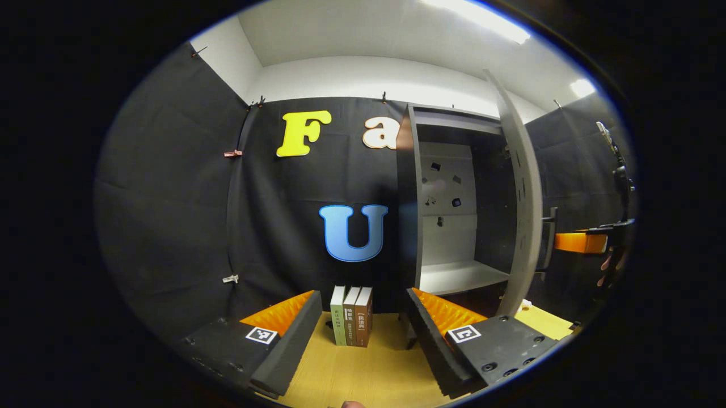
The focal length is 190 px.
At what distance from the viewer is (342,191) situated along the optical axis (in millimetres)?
858

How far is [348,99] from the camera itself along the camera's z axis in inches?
35.54

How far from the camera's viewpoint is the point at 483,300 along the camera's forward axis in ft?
1.73

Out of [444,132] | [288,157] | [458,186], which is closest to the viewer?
[444,132]

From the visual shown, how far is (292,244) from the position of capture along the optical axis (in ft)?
2.59

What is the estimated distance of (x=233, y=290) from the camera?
641 millimetres

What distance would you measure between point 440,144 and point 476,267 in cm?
65.3

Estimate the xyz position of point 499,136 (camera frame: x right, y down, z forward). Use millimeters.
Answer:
(523, -302, 486)

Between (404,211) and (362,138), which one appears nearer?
(404,211)

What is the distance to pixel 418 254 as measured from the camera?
0.43m

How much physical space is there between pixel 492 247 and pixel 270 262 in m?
0.99

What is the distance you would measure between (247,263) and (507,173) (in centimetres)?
119.7

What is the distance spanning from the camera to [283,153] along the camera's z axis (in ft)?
2.73

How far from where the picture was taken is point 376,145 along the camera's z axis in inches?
35.11

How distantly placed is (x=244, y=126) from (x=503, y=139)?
126.8cm

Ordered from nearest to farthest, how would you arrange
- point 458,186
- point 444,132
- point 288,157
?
point 444,132, point 458,186, point 288,157

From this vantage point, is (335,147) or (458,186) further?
(335,147)

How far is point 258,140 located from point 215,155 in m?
0.27

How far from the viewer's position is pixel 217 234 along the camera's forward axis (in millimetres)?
621

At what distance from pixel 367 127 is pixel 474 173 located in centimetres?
61.5

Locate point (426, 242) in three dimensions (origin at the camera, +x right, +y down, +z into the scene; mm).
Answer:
(277, 177, 729)

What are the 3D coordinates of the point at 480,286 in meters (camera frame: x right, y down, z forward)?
(0.372, 0.285, 0.427)
